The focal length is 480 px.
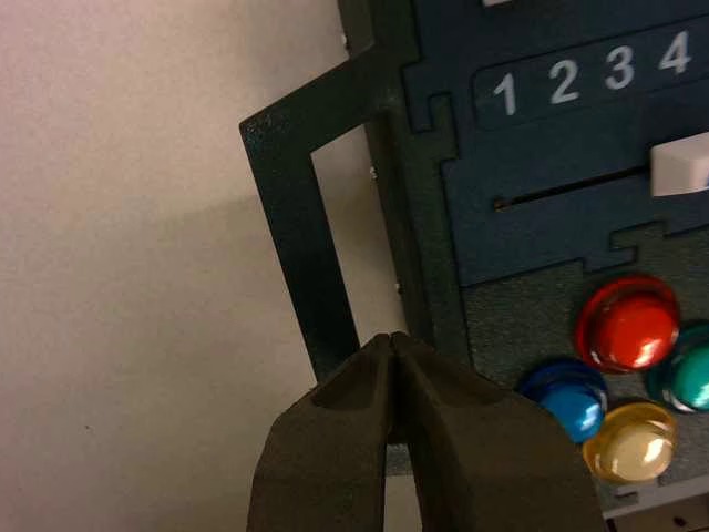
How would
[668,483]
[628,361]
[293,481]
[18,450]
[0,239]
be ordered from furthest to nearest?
[18,450] → [0,239] → [668,483] → [628,361] → [293,481]

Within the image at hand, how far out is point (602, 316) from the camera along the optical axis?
5.70 inches

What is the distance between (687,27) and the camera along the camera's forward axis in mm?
123

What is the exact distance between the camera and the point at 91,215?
21.7cm

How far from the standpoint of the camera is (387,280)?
0.238m

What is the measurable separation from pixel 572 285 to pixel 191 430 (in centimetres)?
20.9

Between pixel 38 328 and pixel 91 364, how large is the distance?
0.097 ft

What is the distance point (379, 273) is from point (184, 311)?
9.8cm

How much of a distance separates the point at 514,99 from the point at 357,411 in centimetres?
9.0

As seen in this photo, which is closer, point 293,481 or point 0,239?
point 293,481

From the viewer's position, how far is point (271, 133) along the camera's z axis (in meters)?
0.124

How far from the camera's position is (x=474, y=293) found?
14.4 centimetres

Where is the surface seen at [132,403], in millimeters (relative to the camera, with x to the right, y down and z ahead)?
(-116, 72, 250)

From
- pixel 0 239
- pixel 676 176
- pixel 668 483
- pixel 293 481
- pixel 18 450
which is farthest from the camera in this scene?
pixel 18 450

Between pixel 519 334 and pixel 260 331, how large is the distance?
13.6 cm

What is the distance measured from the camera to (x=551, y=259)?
0.469 feet

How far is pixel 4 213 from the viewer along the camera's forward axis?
0.696 feet

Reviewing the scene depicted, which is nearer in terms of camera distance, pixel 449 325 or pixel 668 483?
pixel 449 325

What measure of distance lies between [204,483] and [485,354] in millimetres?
198

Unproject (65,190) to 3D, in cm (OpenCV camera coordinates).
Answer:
(-12.7, -3.3, 21.2)

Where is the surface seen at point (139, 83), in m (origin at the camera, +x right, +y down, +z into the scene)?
(-0.090, -0.076, 0.200)

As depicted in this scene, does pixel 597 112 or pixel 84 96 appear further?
pixel 84 96

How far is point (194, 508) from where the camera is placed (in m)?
0.276
